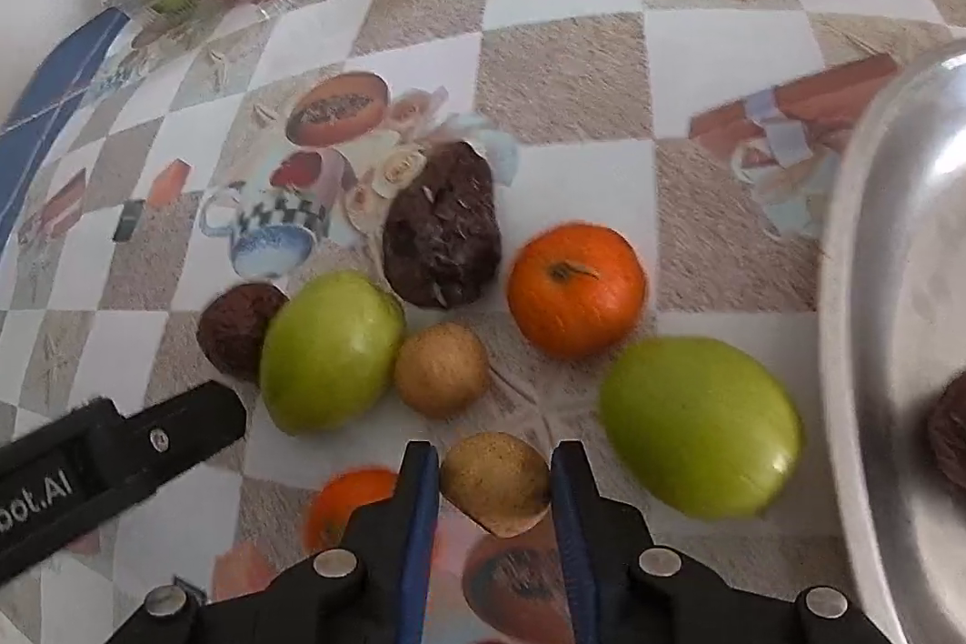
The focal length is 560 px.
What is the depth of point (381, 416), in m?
0.172
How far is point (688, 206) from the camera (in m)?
0.167
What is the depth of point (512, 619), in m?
0.136
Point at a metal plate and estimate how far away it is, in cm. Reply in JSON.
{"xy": [899, 198], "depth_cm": 12.5}
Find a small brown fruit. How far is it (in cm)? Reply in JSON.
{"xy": [495, 479], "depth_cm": 12.4}
